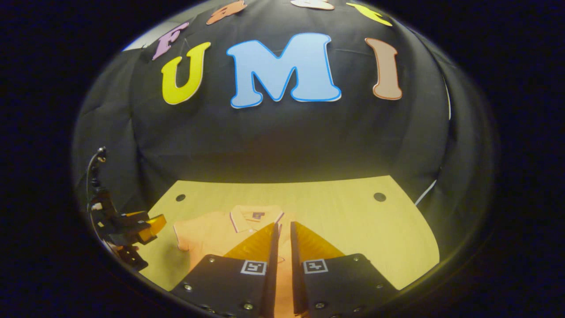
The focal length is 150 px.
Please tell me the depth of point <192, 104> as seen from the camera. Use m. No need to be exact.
0.42 meters
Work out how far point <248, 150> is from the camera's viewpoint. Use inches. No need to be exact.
20 inches
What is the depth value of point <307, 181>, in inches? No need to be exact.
23 inches
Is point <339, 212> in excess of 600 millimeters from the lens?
No
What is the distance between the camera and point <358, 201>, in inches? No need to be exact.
18 inches
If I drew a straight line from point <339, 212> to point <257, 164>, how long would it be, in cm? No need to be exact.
37 centimeters
